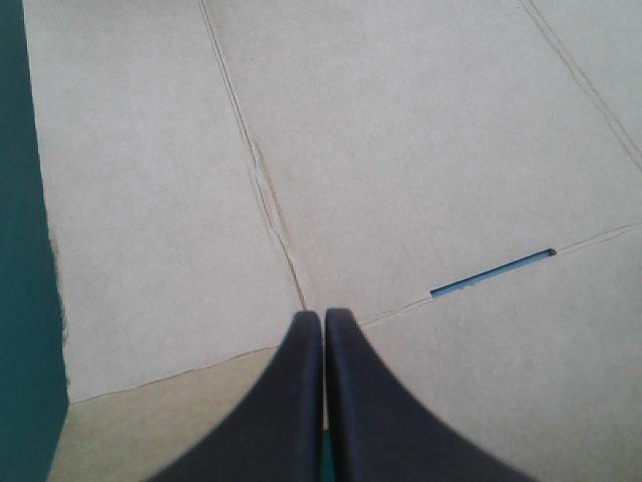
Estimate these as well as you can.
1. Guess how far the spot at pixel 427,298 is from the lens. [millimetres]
The spot at pixel 427,298 sits about 232mm away.
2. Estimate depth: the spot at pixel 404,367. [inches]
It's about 8.7in away.
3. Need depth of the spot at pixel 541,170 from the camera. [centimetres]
That's 25.5cm.
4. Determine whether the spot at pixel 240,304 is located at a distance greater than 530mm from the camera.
no
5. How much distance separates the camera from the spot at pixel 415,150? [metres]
Close to 0.263m.
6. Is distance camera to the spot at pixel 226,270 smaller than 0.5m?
yes
